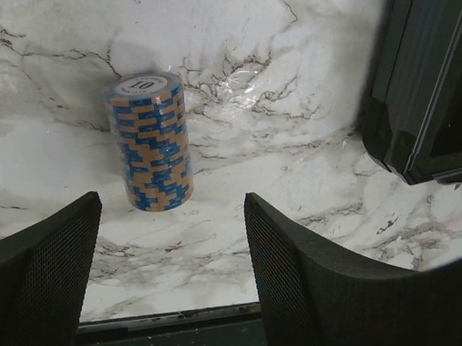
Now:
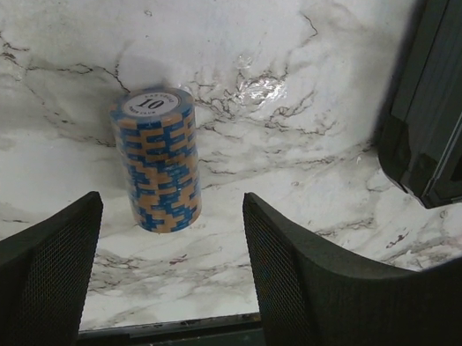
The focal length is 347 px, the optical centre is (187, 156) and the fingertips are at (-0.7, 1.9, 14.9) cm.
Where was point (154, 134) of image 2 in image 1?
[146, 111]
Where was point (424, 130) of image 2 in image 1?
[402, 109]
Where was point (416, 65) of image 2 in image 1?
[392, 48]
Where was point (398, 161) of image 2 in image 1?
[381, 141]
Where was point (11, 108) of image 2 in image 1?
[9, 94]
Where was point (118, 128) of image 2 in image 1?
[111, 107]
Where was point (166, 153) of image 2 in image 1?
[157, 130]
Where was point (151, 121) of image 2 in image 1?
[142, 98]
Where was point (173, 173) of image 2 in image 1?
[164, 149]
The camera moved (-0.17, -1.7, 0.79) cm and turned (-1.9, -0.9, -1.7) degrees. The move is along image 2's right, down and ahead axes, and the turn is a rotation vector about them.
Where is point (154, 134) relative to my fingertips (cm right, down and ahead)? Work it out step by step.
In image 1: (146, 111)
Lens distortion: small
Corrected for the turn = (146, 111) rotated by (1.9, 0.9, 1.7) degrees = (153, 98)
Parallax in y = 98 - 134 = -36 px
Pixels from centre = 98 - 156 = -58 px
Depth = (focal length * move down - pixels from centre * move ahead) / parallax = (347 * (-1.7) - (-58) * 0.79) / (-36) = (-589.9 - (-45.82)) / (-36) = -544.08 / (-36) = 15.1 cm
Right of the camera = (x - centre x) * depth / focal length = (154 - 187) * 15.1 / 347 = -1.4 cm
Down from the camera = (y - centre y) * depth / focal length = (134 - 156) * 15.1 / 347 = -1.0 cm
From the fingertips = (right, down, depth) - fingertips = (-1.4, -1.0, 15.1) - (-0.7, 1.9, 14.9) = (-0.7, -2.9, 0.2) cm
If I closed now, would that point be between the fingertips? no
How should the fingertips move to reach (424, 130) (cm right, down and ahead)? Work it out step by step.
In image 1: (402, 109)
Lens distortion: small
Corrected for the turn = (402, 109) rotated by (1.9, 0.9, 1.7) degrees = (412, 103)
Parallax in y = 103 - 130 = -27 px
Pixels from centre = 103 - 156 = -53 px
Depth = (focal length * move down - pixels from centre * move ahead) / parallax = (347 * (-1.7) - (-53) * 0.79) / (-27) = (-589.9 - (-41.87)) / (-27) = -548.03 / (-27) = 20.3 cm
Right of the camera: about 14.1 cm
Down from the camera: about -1.5 cm
From the fingertips = (right, down, depth) - fingertips = (14.1, -1.5, 20.3) - (-0.7, 1.9, 14.9) = (14.8, -3.4, 5.4) cm
If I closed now, would that point be between the fingertips? no
